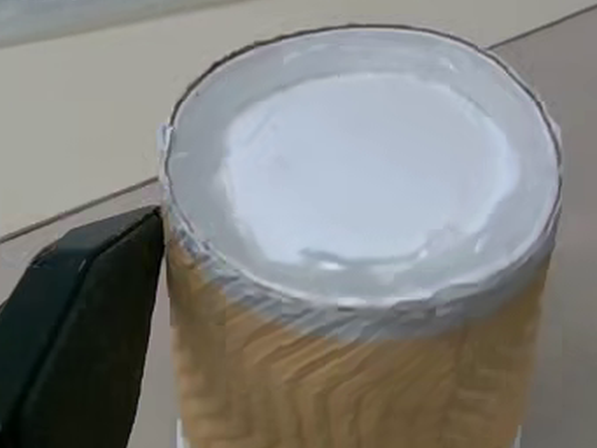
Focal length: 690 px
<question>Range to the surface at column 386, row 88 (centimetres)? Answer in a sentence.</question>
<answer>From the lens, the surface at column 386, row 88 is about 10.0 cm away.</answer>
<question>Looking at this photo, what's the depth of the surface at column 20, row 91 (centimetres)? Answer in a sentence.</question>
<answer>The surface at column 20, row 91 is at a depth of 21.9 cm.</answer>
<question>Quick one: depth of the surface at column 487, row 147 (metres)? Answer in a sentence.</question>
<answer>Measured from the camera, the surface at column 487, row 147 is 0.092 m away.</answer>
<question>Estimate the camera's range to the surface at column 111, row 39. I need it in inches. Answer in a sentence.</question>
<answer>From the viewpoint of this photo, the surface at column 111, row 39 is 9.2 in away.</answer>
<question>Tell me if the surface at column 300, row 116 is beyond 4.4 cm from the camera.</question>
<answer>Yep.</answer>
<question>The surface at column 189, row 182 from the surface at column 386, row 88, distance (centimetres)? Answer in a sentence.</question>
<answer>The distance from the surface at column 189, row 182 to the surface at column 386, row 88 is 3.2 cm.</answer>
